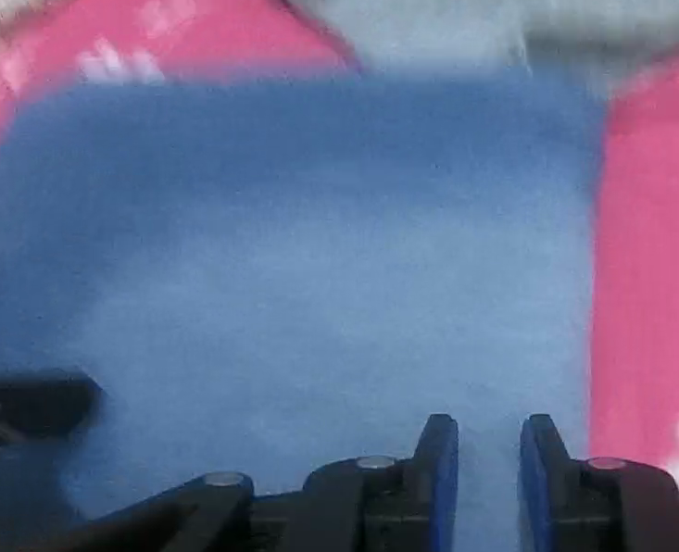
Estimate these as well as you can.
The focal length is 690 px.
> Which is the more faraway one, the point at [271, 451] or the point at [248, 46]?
The point at [248, 46] is the farther one.
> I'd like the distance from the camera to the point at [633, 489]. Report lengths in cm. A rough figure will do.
Looks like 8 cm.
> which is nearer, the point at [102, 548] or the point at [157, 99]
Should be the point at [102, 548].
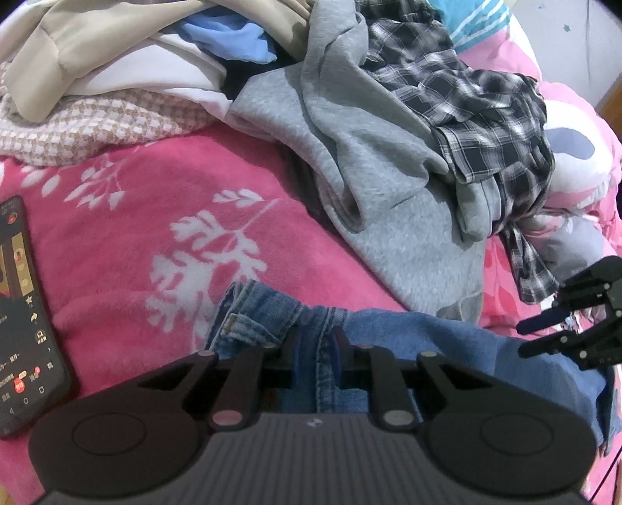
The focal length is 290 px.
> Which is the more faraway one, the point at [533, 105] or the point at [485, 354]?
The point at [533, 105] is the farther one.
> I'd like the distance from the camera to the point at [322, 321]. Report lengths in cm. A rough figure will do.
Looks like 16 cm.
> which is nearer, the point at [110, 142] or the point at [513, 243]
Should be the point at [110, 142].
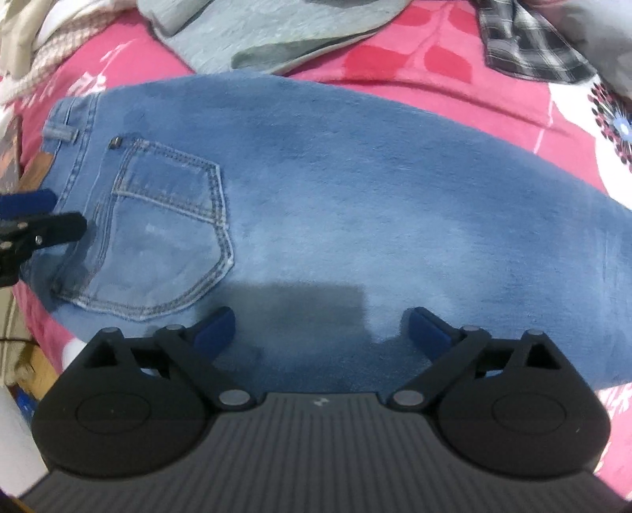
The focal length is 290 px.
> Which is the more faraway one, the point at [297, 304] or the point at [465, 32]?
The point at [465, 32] is the farther one.
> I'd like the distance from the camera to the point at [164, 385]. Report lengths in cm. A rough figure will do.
Looks like 6 cm.
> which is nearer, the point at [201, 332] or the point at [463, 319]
Should be the point at [201, 332].
